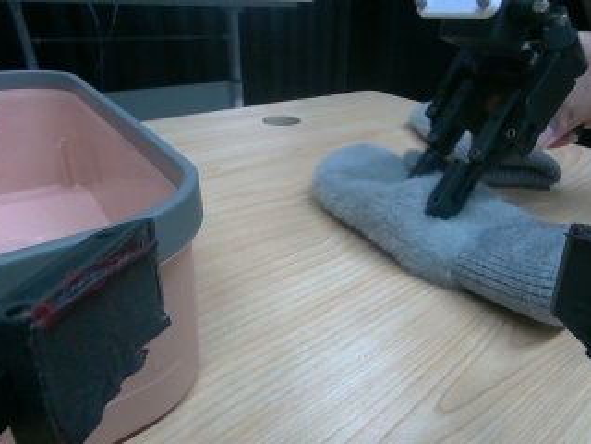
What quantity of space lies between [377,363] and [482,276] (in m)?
0.075

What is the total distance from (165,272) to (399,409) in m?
0.108

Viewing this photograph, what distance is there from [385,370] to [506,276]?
80 mm

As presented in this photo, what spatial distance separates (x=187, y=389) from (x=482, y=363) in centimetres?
13.1

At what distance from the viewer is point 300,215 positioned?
0.993 feet

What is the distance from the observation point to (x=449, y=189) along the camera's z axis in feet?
0.784

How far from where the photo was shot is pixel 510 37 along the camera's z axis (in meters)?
0.220

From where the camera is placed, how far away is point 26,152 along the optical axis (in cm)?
31.1

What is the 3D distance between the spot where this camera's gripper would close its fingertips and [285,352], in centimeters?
9.4

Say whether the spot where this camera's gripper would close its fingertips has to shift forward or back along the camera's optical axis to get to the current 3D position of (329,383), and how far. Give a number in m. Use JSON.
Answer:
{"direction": "forward", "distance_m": 0.059}

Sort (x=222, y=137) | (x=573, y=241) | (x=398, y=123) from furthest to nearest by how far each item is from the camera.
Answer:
1. (x=398, y=123)
2. (x=222, y=137)
3. (x=573, y=241)

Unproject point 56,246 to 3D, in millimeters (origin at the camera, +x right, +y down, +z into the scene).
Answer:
(-52, 5, 91)

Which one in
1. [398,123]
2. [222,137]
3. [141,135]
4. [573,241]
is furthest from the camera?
[398,123]

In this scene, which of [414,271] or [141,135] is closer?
[141,135]

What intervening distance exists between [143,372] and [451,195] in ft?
0.626

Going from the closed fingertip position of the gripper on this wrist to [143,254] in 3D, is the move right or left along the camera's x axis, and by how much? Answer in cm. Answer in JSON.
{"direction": "left", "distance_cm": 4.6}

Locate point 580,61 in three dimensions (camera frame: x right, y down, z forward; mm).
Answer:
(162, -91, 217)

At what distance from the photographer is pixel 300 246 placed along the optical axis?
0.871 feet

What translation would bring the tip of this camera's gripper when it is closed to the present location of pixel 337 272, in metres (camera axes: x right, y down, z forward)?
(0.009, 0.023, 0.129)

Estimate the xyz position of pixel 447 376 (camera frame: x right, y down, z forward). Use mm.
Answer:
(68, 69, 174)

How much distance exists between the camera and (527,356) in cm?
18.3

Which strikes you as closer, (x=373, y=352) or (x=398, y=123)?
(x=373, y=352)

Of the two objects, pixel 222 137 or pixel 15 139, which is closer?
pixel 15 139

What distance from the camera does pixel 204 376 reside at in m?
0.176

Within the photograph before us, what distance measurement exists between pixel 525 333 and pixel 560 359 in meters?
0.019

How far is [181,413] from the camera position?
0.160m

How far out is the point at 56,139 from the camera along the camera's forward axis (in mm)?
315
